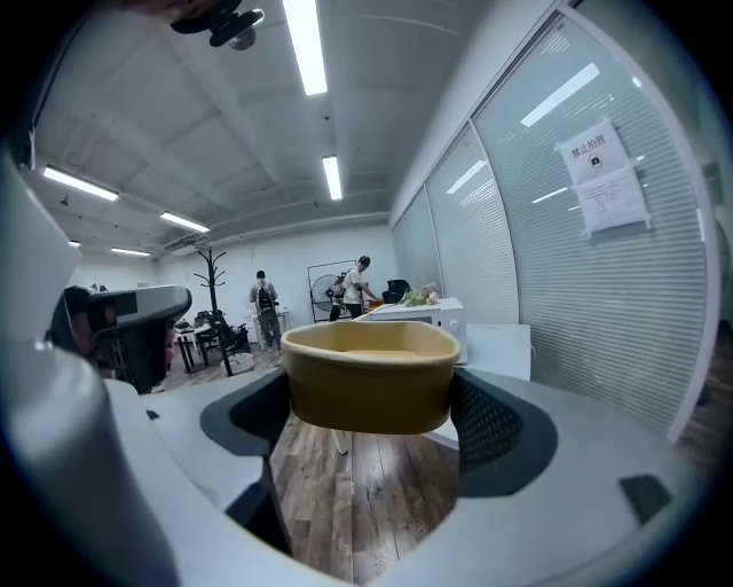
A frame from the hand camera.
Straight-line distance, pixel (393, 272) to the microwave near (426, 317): 4.0 m.
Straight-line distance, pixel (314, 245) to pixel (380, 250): 1.9 m.
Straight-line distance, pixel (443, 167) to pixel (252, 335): 5.8 m.
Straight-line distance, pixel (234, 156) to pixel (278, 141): 1.0 m.
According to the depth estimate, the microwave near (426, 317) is 0.8 m from the camera.
